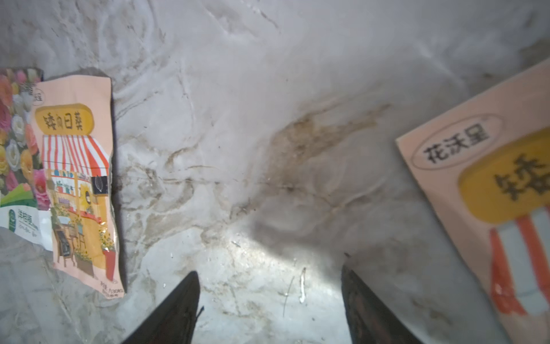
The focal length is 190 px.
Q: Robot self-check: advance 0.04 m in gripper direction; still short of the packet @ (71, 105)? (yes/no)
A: yes
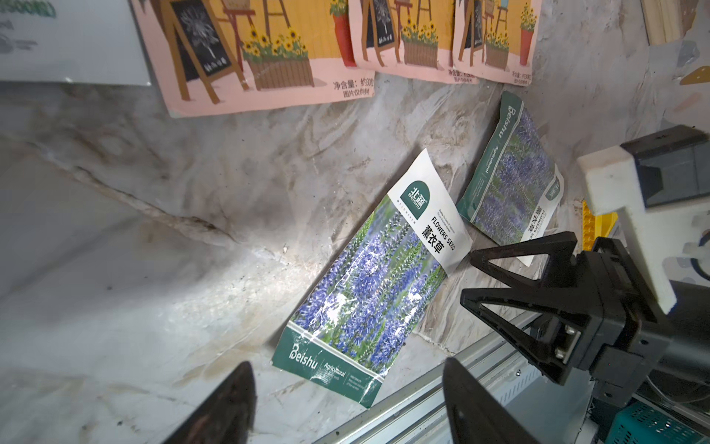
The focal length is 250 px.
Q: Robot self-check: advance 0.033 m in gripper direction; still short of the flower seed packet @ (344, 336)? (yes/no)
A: yes
